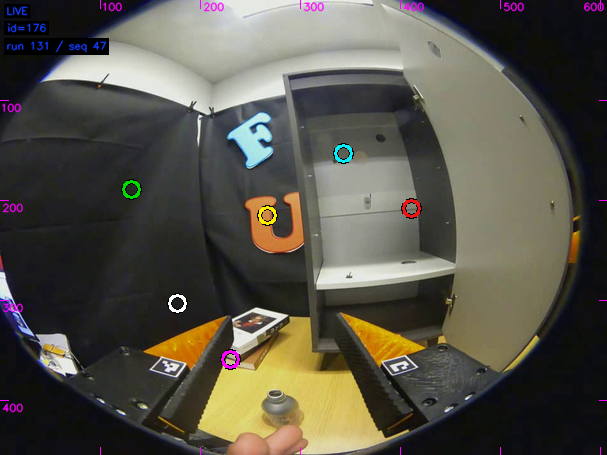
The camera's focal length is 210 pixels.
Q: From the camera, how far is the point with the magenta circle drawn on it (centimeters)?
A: 45.5cm
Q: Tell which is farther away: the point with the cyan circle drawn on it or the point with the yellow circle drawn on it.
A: The point with the yellow circle drawn on it
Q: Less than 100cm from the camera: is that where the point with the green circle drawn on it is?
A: Yes
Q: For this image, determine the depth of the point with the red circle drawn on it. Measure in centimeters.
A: 61.4cm
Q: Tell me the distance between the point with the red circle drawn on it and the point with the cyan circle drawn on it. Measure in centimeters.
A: 31.8cm
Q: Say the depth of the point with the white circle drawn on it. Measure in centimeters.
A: 72.0cm
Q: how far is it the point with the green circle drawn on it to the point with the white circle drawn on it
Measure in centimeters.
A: 60.1cm
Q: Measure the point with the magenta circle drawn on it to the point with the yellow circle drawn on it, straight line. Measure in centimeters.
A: 65.5cm
